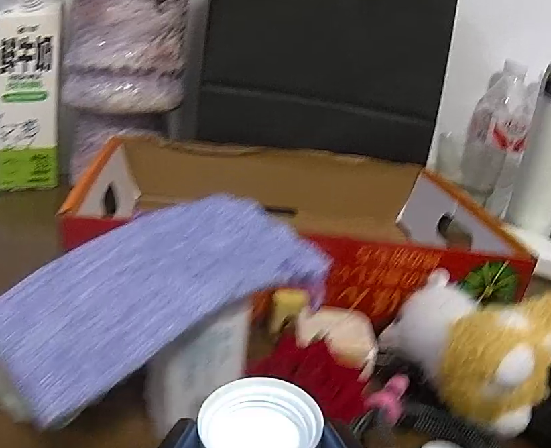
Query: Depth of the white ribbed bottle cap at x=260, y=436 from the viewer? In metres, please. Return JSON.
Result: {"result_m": 0.136}
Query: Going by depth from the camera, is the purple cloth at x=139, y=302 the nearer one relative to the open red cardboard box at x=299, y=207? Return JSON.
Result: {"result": true}
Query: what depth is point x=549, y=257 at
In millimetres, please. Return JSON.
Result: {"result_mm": 490}
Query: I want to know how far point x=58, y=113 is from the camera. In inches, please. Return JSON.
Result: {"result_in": 20.4}
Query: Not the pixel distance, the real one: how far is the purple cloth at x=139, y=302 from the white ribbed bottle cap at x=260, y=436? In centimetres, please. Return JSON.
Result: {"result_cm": 7.3}
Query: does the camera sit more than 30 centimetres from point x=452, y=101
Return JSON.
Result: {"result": true}
